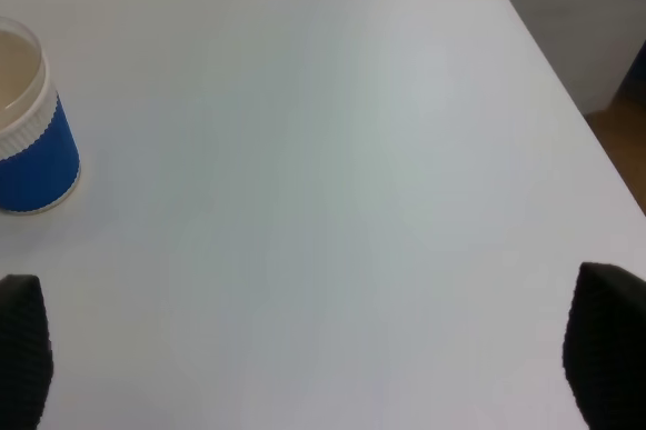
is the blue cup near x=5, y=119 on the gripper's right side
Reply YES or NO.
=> NO
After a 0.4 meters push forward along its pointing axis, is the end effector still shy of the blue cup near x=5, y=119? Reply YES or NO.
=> NO
